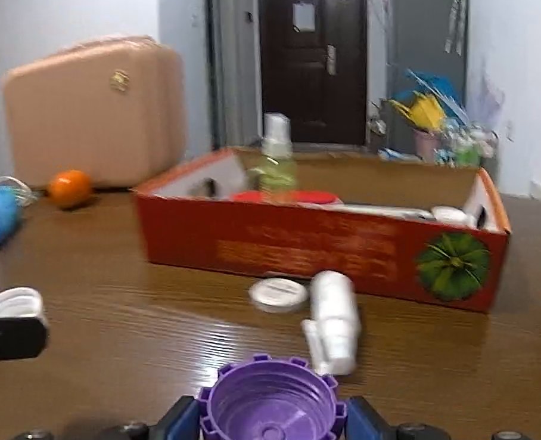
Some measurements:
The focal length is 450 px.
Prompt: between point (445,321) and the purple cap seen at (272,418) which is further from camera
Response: point (445,321)

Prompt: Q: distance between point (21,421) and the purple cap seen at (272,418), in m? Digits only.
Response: 0.18

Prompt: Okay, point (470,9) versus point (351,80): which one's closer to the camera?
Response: point (470,9)

